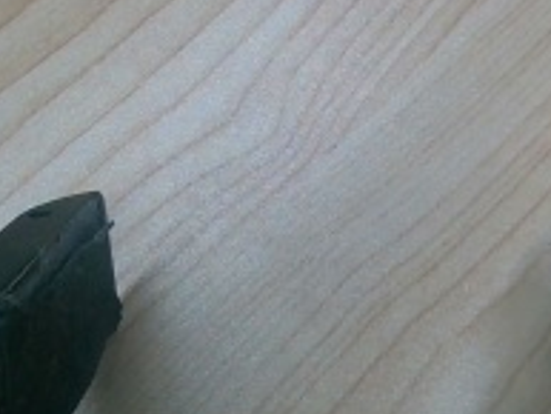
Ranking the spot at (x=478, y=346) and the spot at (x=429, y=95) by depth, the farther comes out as the spot at (x=429, y=95).
